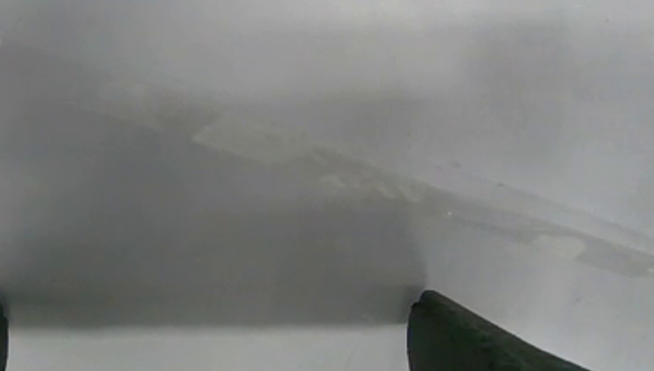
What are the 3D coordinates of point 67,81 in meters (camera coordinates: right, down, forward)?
(-0.042, -0.017, 0.116)

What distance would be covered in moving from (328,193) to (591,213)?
0.163ft

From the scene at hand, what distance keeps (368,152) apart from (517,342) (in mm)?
39

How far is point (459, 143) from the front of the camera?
0.133 meters

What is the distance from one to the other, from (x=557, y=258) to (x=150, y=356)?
8.4 cm

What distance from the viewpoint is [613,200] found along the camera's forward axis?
145 millimetres

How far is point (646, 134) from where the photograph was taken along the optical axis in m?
0.137

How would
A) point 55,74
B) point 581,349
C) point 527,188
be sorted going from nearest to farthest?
1. point 55,74
2. point 527,188
3. point 581,349

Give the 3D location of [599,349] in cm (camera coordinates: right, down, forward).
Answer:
(5.8, 3.5, 16.8)

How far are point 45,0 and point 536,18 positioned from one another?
2.96 inches

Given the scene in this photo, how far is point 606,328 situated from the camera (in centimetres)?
16.4

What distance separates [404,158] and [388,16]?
2.7 cm

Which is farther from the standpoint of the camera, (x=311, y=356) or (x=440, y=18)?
(x=311, y=356)

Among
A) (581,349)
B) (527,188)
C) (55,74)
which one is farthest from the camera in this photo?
(581,349)

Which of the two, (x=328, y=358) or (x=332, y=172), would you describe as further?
(x=328, y=358)

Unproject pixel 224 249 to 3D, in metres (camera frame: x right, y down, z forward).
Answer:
(-0.020, 0.012, 0.139)

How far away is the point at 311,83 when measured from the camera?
4.81 inches

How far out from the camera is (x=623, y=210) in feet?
0.479

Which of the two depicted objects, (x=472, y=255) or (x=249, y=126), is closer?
(x=249, y=126)

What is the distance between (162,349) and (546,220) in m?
0.080

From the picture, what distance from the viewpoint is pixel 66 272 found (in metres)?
0.137

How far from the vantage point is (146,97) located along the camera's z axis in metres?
0.119

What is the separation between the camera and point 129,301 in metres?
0.144
